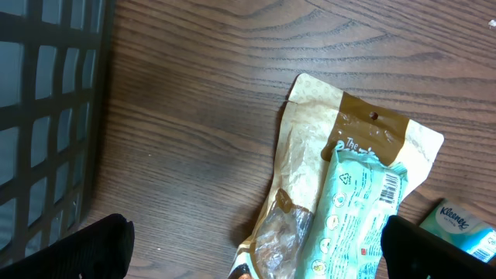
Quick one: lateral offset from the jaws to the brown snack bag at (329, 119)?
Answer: The horizontal offset in the image from the tool tip to the brown snack bag at (329, 119) is 6.9 cm to the right.
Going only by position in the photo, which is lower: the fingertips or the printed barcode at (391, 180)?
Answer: The fingertips are lower in the photo.
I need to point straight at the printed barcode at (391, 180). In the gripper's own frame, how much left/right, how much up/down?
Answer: To line the gripper up with the printed barcode at (391, 180) in its own frame, it should move 12.3 cm to the right and 5.4 cm down.
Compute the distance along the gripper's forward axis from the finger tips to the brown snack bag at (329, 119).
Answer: In the gripper's forward direction, the gap from the tips to the brown snack bag at (329, 119) measures 13.0 cm.
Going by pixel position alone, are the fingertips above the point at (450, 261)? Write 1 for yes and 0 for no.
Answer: 1.
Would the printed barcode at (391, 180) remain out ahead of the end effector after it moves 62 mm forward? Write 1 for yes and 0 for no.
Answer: 1
